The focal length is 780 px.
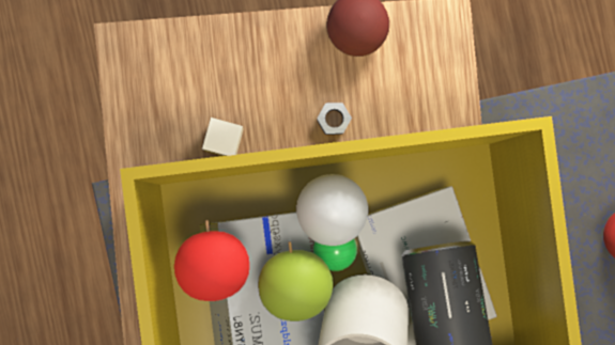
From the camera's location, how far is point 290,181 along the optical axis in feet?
2.774

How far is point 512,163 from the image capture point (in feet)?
2.573

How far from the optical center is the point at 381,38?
80.9 cm

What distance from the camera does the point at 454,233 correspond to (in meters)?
0.816

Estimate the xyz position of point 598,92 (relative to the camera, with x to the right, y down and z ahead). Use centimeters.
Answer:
(32.6, -9.0, 87.1)

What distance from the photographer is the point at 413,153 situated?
85.0cm

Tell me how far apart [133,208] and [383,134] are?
30.5 centimetres

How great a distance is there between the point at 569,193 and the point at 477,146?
117 millimetres

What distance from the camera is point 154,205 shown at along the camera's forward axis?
775mm

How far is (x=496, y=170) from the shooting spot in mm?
841

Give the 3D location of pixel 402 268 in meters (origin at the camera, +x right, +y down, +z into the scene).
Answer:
(0.099, 0.100, 0.812)

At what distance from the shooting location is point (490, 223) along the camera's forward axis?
2.804 feet

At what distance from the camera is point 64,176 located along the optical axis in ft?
4.717

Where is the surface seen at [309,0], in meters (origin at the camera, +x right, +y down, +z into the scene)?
(0.004, -0.322, 1.474)
